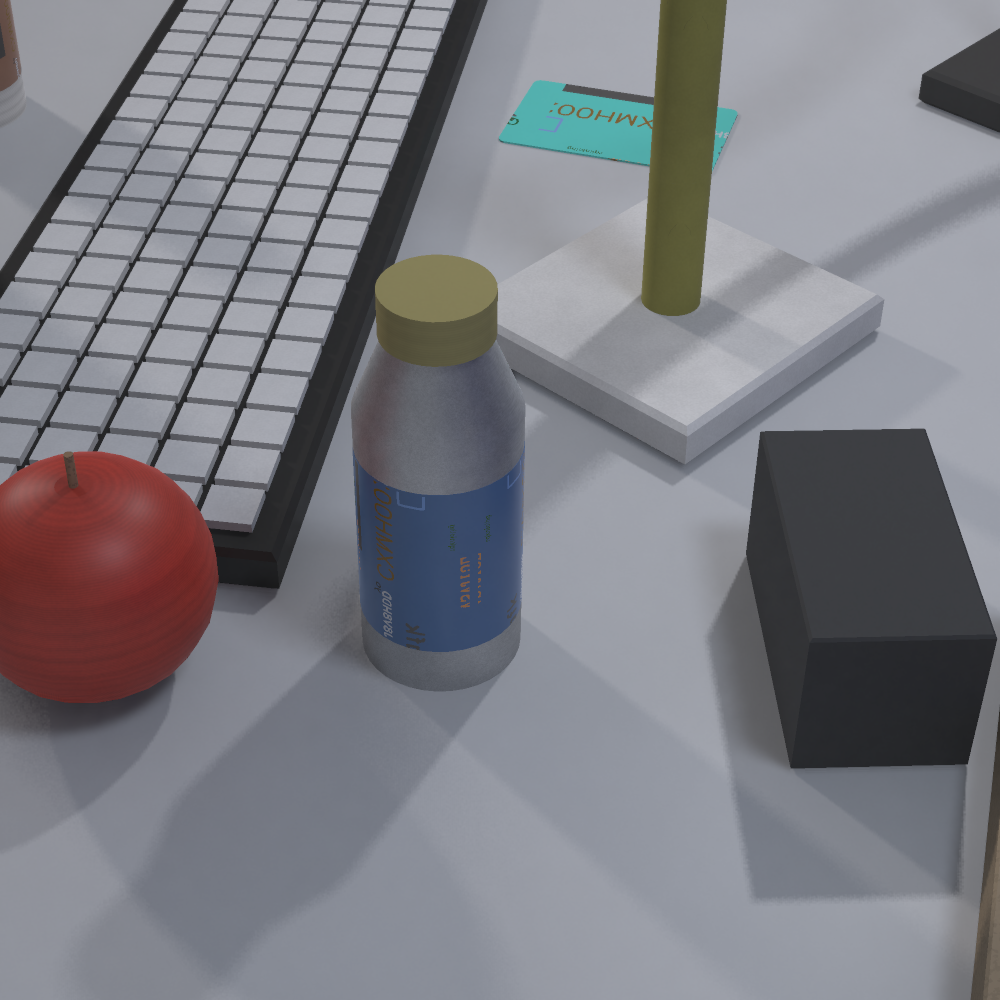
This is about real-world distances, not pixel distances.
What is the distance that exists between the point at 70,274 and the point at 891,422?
28.1cm

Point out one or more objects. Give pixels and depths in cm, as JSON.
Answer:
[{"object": "box", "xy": [866, 600], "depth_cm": 49.0}, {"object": "card", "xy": [593, 123], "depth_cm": 77.6}]

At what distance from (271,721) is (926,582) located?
0.176 meters

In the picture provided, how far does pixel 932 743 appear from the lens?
1.654 ft

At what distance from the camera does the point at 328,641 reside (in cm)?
54.5

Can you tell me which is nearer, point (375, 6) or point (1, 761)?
point (1, 761)

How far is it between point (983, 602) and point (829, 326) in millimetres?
173

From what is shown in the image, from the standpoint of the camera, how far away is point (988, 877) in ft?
1.521

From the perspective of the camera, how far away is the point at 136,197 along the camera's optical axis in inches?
27.47

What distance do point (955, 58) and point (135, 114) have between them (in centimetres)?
33.1

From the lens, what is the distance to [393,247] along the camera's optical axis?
688 mm

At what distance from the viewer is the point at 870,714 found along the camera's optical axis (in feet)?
1.629

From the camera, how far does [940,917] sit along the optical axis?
47.2cm

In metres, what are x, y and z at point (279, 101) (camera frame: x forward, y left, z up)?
(0.754, 0.086, 0.155)

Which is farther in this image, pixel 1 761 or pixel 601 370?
pixel 601 370

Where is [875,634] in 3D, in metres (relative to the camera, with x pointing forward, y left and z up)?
(0.481, -0.093, -0.033)

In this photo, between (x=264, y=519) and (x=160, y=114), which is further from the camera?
(x=160, y=114)

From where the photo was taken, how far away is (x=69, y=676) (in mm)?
494
